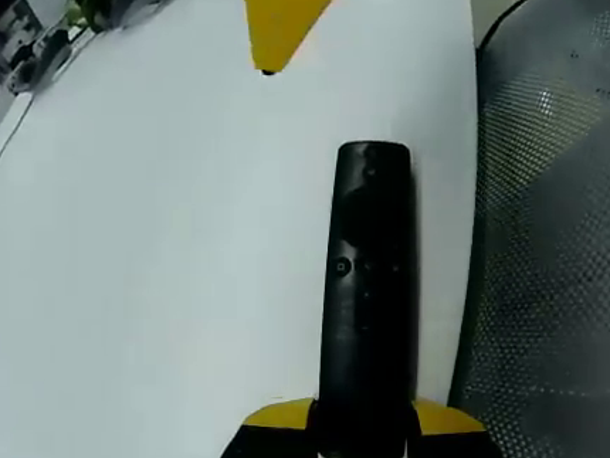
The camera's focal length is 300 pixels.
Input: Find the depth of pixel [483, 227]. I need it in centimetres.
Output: 13.7
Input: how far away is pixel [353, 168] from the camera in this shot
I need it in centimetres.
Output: 13.5
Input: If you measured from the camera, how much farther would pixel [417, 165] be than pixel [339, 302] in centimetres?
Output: 3.4
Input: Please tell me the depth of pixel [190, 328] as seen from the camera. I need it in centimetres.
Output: 14.4
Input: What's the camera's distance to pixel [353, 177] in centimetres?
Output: 13.4
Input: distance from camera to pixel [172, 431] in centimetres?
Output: 12.6
